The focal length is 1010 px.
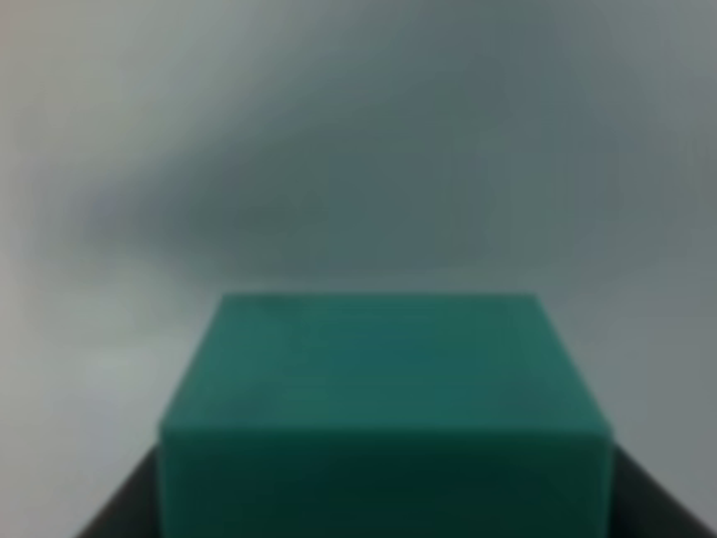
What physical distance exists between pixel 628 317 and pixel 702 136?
0.036m

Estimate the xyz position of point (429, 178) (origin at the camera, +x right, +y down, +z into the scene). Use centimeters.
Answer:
(1.3, -1.7, 18.6)

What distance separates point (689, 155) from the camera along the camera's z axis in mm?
187

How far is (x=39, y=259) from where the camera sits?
184mm

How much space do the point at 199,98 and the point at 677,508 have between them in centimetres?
10.7

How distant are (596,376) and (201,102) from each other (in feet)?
0.298

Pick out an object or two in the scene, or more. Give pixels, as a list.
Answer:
- teal-green cube [382, 457]

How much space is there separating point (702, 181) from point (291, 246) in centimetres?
7.7

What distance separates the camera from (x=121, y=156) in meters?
0.181

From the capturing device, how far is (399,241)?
188mm

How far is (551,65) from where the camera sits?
0.182 m

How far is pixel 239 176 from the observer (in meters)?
0.183

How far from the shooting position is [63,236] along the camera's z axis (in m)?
0.183

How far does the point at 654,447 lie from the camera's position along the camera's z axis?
0.200 metres

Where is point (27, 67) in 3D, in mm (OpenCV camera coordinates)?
(-58, -35, 176)
